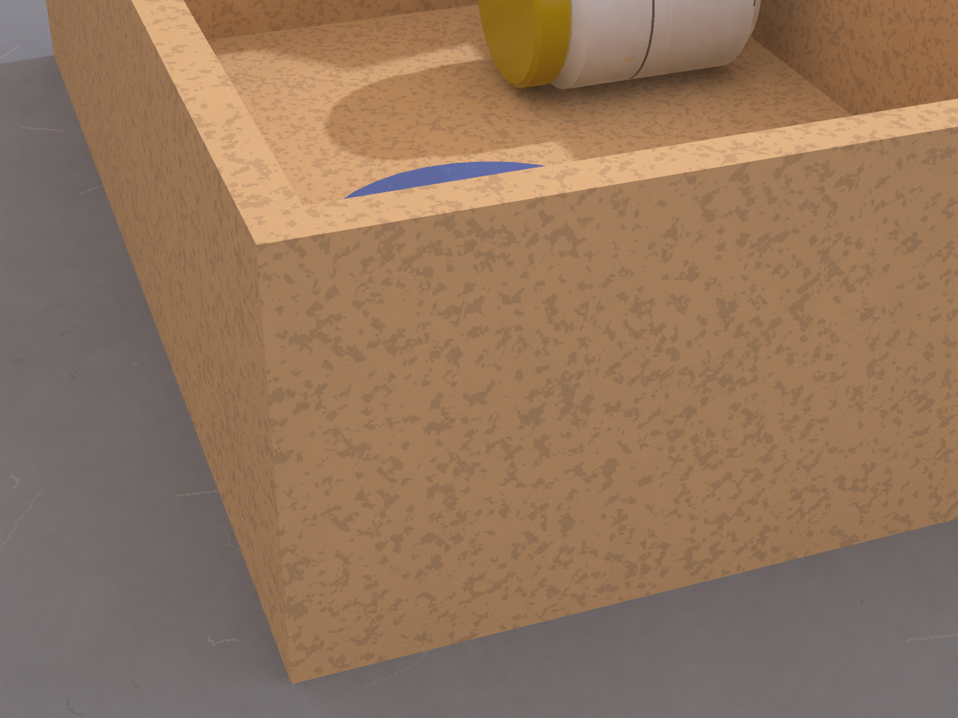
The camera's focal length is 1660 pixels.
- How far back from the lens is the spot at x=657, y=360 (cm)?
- about 38.2 centimetres
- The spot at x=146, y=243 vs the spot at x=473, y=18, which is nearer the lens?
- the spot at x=146, y=243
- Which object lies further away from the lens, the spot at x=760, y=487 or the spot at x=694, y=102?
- the spot at x=694, y=102
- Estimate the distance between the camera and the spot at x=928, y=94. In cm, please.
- about 60.3 centimetres
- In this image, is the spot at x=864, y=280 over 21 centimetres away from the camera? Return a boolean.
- true
